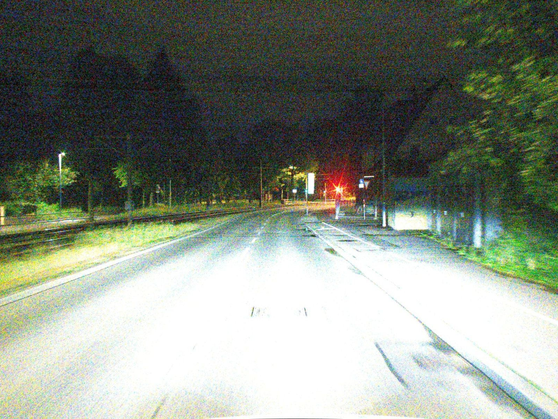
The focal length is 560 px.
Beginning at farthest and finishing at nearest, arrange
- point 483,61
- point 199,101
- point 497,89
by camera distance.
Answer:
1. point 199,101
2. point 483,61
3. point 497,89

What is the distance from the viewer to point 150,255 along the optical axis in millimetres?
15519

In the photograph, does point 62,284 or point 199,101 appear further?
point 199,101

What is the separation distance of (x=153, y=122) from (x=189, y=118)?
256 inches

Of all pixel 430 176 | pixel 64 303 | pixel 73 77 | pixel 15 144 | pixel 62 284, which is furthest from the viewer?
pixel 15 144

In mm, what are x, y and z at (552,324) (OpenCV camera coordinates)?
(3170, 1269, 6449)

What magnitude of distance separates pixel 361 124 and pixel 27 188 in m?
40.2

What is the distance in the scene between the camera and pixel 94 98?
44.3m

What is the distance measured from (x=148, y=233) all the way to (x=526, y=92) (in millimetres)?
14382

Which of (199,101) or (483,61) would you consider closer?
(483,61)

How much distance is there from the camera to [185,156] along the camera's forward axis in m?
68.6

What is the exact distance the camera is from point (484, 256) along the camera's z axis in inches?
533

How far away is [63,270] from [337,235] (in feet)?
46.1

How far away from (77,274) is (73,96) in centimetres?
3689

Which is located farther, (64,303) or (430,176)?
(430,176)

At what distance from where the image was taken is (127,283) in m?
10.3

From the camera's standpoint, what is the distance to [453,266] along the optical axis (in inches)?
475

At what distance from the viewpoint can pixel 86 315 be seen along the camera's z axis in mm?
7554

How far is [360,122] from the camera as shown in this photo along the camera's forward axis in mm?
73059

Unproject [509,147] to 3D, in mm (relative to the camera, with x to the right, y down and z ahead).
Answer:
(4819, -1236, 11641)

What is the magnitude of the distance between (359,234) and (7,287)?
55.8ft

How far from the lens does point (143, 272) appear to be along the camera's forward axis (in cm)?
1193

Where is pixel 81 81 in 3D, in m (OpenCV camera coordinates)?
(-15.45, -9.54, 44.46)
